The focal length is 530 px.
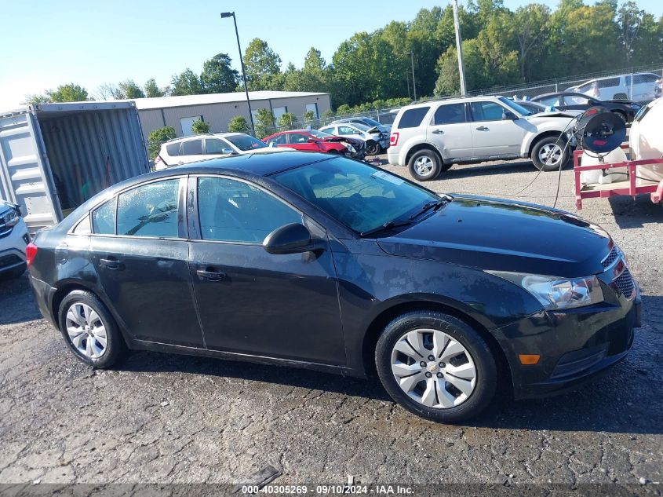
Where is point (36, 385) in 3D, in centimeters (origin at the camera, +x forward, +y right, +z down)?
(452, -249, 116)

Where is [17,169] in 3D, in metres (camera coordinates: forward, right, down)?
(9.66, -5.67, -1.43)

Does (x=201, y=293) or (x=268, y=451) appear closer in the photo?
(x=268, y=451)

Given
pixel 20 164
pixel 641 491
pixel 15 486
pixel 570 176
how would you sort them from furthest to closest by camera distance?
pixel 570 176
pixel 20 164
pixel 15 486
pixel 641 491

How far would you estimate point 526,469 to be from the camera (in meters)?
2.77

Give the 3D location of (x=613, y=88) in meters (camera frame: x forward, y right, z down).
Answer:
(25.78, 13.58, -7.72)

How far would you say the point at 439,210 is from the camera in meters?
4.00

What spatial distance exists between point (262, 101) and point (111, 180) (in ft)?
141

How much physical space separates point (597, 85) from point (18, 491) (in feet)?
93.0

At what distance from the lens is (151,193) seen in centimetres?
423

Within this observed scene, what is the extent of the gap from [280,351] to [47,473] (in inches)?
63.1

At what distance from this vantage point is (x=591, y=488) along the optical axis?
2580 millimetres

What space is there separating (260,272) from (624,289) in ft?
7.42

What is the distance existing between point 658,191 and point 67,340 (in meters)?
6.99

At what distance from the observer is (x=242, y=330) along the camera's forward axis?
374 centimetres

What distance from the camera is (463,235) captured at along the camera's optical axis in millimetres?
3355

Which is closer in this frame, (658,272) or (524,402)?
(524,402)

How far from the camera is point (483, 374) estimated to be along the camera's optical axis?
9.88 feet

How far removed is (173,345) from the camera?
409 cm

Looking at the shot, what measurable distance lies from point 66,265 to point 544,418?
383 centimetres

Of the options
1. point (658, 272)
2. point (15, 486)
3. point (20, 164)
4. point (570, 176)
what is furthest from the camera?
point (570, 176)

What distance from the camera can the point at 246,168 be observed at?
155 inches

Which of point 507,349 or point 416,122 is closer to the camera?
point 507,349
